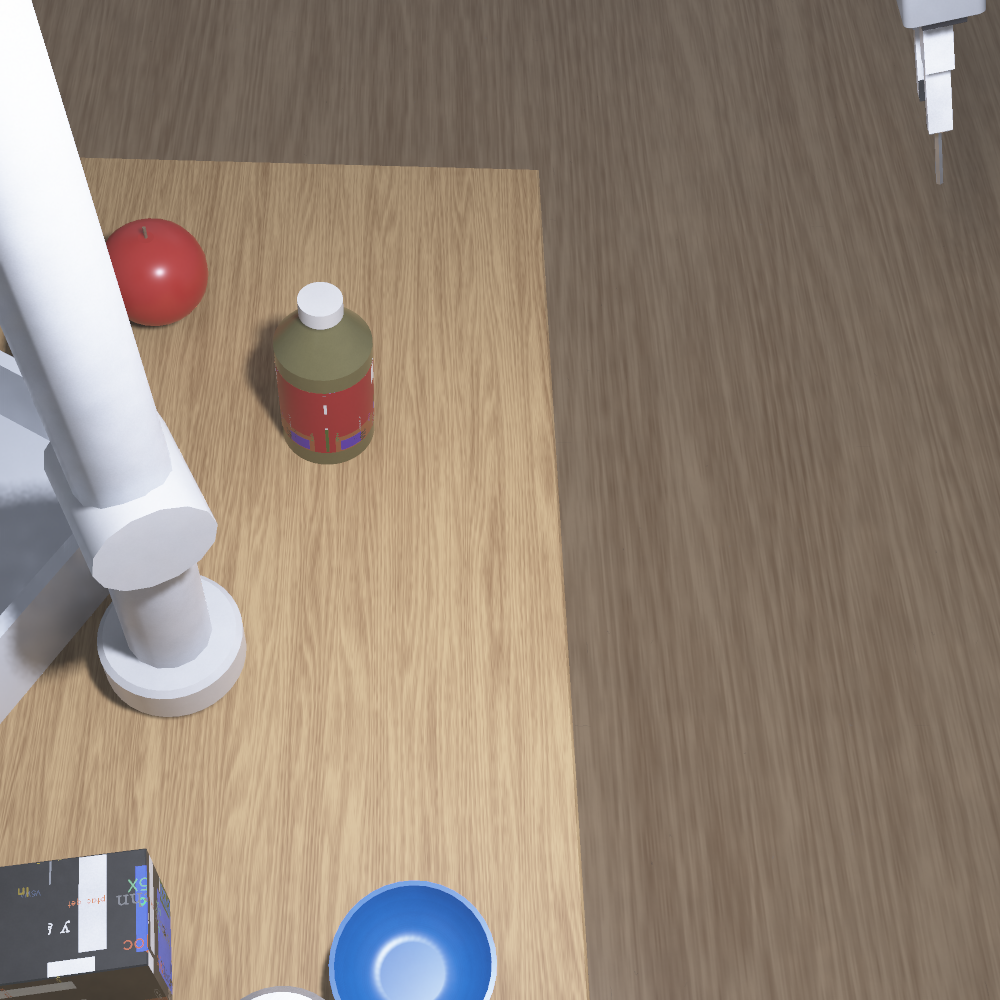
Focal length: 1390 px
the bottle at (325, 377) depth beyond the spot at pixel (99, 410): 28 centimetres
nearer item, the spot at pixel (75, 116) vs the spot at pixel (587, 649): the spot at pixel (587, 649)
the spot at pixel (753, 437) distance from lens: 180 centimetres
the spot at pixel (319, 379) camera depth: 93 centimetres
